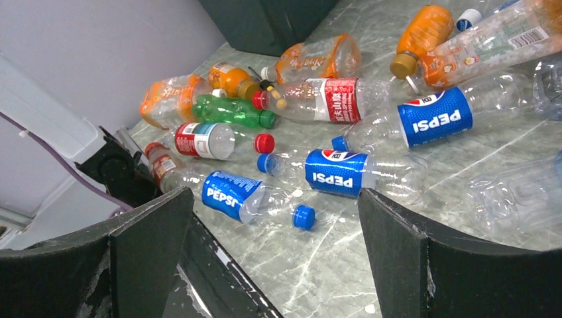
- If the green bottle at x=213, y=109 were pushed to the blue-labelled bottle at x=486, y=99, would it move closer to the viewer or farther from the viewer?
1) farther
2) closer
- 2
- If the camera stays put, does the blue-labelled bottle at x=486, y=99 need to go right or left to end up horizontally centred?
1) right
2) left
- 2
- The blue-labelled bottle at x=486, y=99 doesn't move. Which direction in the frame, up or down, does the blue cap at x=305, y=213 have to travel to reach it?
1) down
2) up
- 2
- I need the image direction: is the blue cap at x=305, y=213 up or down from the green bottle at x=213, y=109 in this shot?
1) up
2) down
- 2
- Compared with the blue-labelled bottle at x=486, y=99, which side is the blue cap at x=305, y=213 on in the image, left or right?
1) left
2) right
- 1
